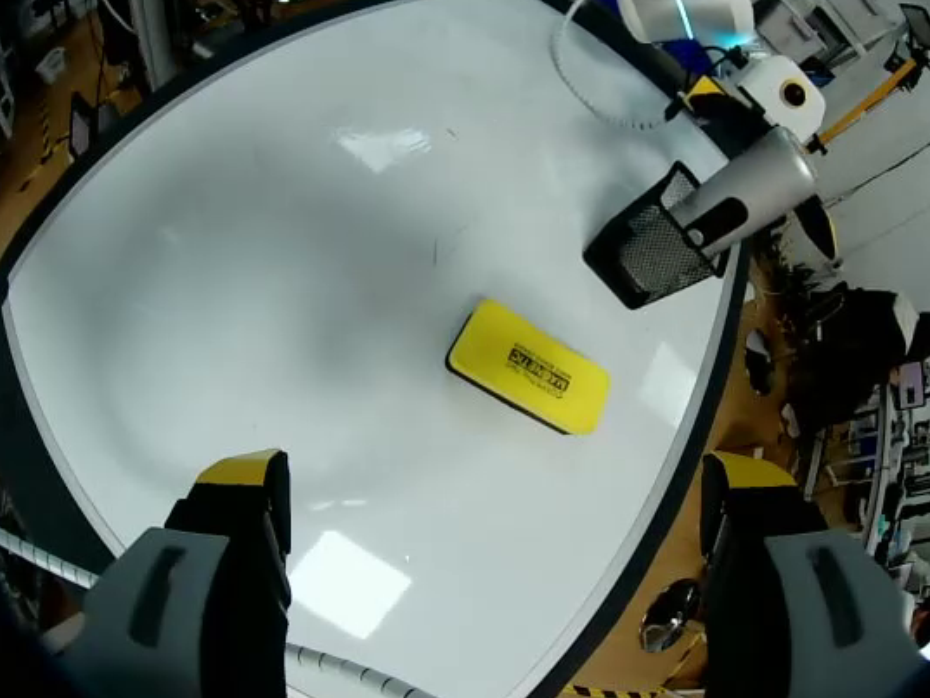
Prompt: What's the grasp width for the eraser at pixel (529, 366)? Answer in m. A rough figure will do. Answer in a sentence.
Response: The real width of the eraser at pixel (529, 366) is roughly 0.05m.

